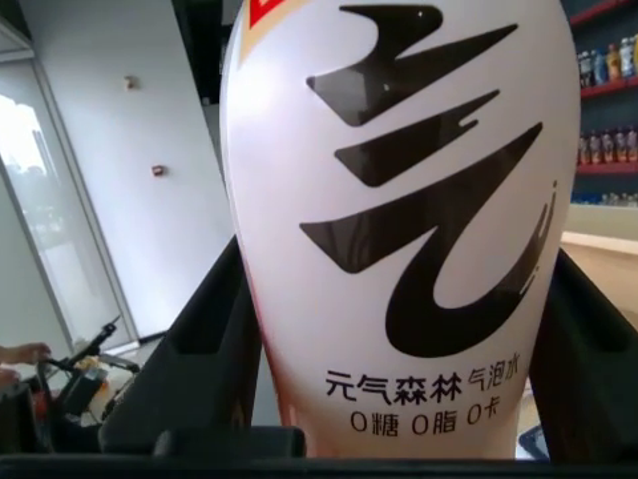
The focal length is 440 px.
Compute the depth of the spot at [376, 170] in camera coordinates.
6.5 cm

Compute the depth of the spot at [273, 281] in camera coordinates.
7.9 cm

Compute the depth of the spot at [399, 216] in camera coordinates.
6.6 cm

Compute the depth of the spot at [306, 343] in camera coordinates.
8.1 cm

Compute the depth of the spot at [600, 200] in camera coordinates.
237.1 cm

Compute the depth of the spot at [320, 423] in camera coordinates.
8.9 cm

